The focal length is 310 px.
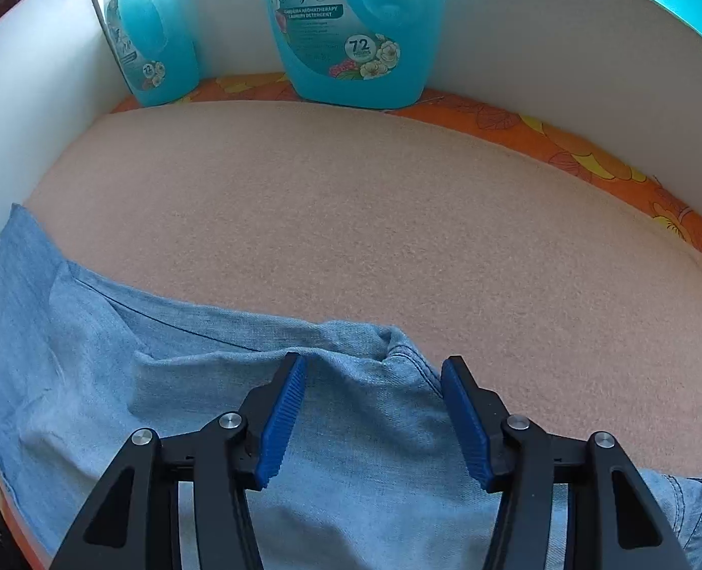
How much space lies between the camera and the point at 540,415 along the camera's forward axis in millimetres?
116

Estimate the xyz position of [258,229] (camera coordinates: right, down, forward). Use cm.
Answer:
(-5.8, -3.5, 18.5)

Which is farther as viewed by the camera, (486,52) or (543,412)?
(486,52)

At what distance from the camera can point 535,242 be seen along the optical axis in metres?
0.165

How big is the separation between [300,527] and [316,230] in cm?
15.6

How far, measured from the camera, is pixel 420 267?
0.163 metres

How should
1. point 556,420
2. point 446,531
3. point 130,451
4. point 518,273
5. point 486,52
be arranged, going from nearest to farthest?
point 130,451
point 446,531
point 556,420
point 518,273
point 486,52

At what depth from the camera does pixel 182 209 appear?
20.4 cm

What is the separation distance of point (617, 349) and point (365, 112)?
262mm

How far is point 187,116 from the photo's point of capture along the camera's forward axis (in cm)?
28.4

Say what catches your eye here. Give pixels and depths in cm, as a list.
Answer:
- orange floral cover (596,155): 20.3 cm
- pants (117,367): 13.5 cm

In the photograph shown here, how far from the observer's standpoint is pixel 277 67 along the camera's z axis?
305mm

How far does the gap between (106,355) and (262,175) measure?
16.3cm

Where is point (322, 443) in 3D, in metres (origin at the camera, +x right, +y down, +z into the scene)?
(-0.013, 0.068, 0.119)

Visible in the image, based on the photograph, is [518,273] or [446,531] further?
[518,273]

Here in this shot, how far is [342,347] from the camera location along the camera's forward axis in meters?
0.132

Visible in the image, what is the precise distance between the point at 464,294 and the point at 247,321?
11.0cm

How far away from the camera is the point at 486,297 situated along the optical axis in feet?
0.496
